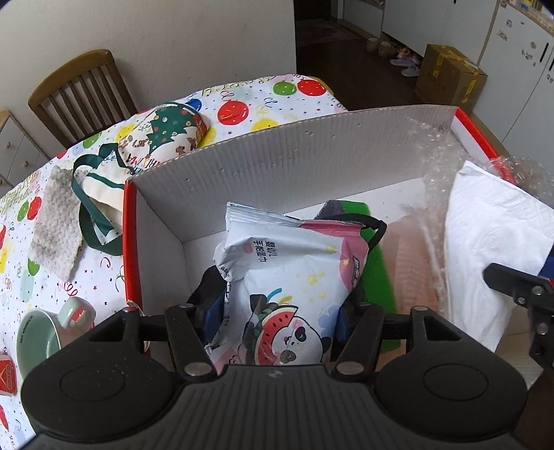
**Question:** What's the range from the camera to the spot at column 229, row 86? Answer in a sentence.
**Answer:** The z-distance from the camera to the spot at column 229, row 86 is 357 millimeters.

**Question:** Can you estimate how far the spot at column 401, row 77 is from the spot at column 168, row 144? Answer in a sentence.
**Answer:** The direct distance between the spot at column 168, row 144 and the spot at column 401, row 77 works out to 1992 millimeters.

**Question:** Is the spot at column 168, row 144 nearer the camera than the spot at column 412, row 92, or is it the reverse? Answer in a sentence.
**Answer:** Of the two, the spot at column 168, row 144 and the spot at column 412, row 92, the one nearest the camera is the spot at column 168, row 144.

**Question:** Can you tell how far the spot at column 137, row 131 is from the camera? Answer in a sentence.
**Answer:** From where the picture was taken, the spot at column 137, row 131 is about 268 millimeters away.

**Question:** Please give distance of the spot at column 412, row 92 from the spot at column 137, row 131. Answer in a sentence.
**Answer:** The estimated distance from the spot at column 137, row 131 to the spot at column 412, row 92 is 1862 millimeters.

